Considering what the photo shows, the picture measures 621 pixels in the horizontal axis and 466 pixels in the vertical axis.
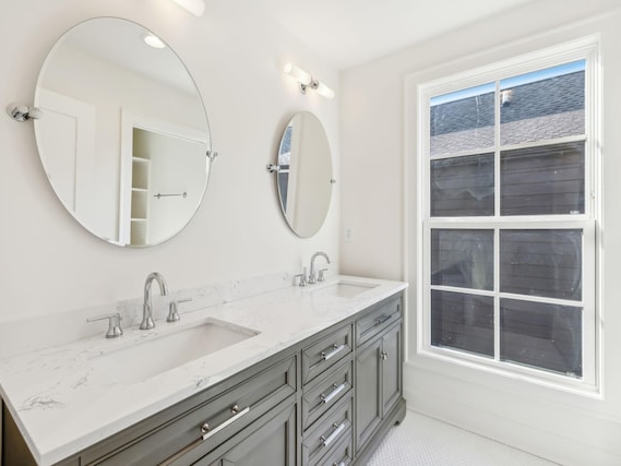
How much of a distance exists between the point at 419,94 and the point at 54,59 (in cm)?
201

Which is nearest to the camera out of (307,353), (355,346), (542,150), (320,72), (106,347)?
(106,347)

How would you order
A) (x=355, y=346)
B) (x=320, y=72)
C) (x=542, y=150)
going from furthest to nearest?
(x=320, y=72)
(x=542, y=150)
(x=355, y=346)

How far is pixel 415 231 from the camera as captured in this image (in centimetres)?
216

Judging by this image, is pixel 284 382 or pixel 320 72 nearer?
pixel 284 382

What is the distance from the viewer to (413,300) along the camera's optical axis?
217 cm

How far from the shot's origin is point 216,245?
150 centimetres

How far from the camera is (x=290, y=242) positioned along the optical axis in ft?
6.46

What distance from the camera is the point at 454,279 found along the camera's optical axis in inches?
82.6

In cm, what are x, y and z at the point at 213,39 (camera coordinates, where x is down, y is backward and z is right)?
(-94, -149, -47)

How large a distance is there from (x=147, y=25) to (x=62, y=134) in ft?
1.92

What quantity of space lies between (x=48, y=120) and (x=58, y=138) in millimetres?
55

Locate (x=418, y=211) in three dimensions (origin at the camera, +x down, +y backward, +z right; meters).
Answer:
(-0.15, -2.15, 0.74)

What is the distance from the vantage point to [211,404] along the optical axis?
827mm

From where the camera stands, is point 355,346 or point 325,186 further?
point 325,186

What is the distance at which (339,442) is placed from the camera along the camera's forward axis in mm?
1393

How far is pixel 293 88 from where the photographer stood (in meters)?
1.98

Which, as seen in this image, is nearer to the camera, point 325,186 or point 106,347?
point 106,347

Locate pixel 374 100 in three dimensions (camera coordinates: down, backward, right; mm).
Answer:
(-979, -2318, 475)

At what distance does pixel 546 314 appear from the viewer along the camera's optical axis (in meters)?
1.82

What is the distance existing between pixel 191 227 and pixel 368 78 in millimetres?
1778

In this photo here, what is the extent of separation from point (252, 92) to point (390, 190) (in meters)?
1.15

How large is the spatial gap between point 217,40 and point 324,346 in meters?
1.52
